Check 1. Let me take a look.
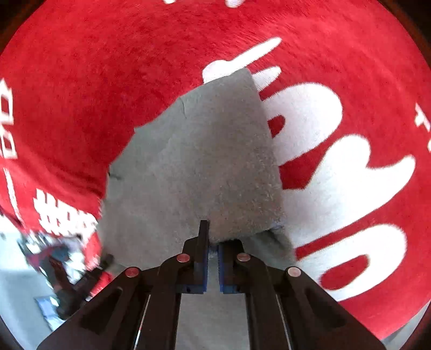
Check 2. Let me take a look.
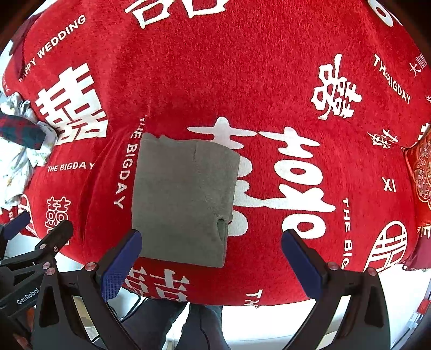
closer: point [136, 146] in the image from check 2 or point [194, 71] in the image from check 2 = Point [194, 71] in the image from check 2.
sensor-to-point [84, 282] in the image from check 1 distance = 19 centimetres.
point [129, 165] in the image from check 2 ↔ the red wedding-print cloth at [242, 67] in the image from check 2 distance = 38 centimetres.
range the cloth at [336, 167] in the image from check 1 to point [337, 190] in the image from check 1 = 2 centimetres.
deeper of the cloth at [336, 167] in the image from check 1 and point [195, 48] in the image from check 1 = Point [195, 48] in the image from check 1.
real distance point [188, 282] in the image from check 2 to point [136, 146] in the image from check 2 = 39 centimetres.
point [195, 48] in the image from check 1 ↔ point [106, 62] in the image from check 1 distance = 12 centimetres.
